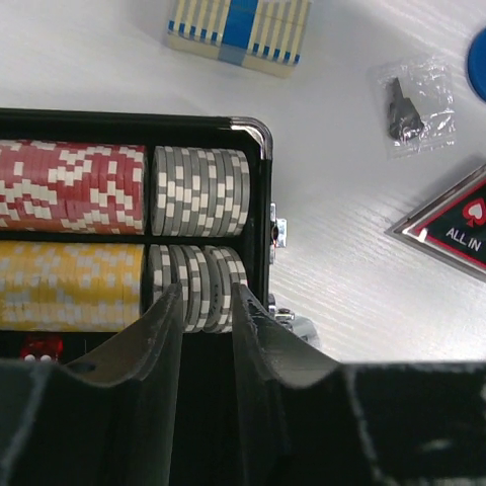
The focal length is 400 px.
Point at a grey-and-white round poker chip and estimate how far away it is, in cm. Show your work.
Position in the image: (189, 250)
Edge pixels: (189, 246), (197, 330)
Apparent span = √((197 - 189)² + (330 - 246)²) = 84 px
Actual span ≈ 3.6 cm
Distance = focal length × actual span / apparent span = 400 × 3.6 / 84 = 17.1 cm
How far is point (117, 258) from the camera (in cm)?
16.5
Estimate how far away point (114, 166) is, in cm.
16.0
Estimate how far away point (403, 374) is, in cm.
3.4
